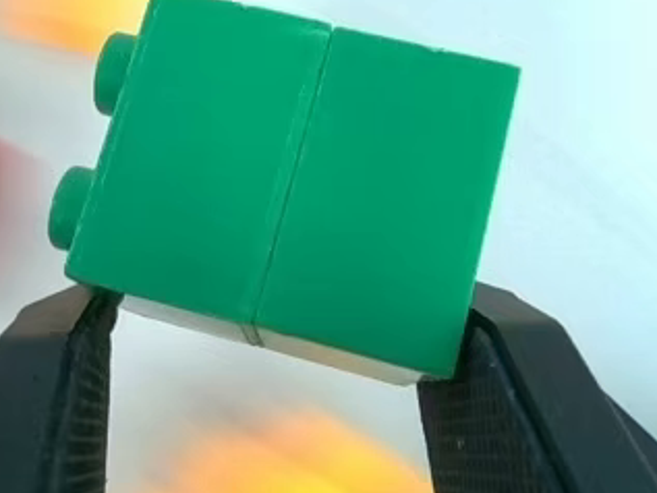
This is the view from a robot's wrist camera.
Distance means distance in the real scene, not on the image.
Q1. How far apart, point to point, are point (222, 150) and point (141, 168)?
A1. 0.9cm

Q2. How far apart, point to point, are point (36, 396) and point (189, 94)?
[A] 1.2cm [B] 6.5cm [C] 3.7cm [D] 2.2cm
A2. [C] 3.7cm

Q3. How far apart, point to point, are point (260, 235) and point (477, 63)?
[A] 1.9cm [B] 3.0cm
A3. [B] 3.0cm

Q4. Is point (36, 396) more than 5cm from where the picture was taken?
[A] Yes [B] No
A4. [A] Yes

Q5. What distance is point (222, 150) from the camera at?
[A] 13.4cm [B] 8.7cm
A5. [B] 8.7cm

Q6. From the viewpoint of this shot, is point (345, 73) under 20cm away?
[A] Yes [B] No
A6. [A] Yes

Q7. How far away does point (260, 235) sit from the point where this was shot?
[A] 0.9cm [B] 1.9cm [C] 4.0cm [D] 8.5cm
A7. [D] 8.5cm

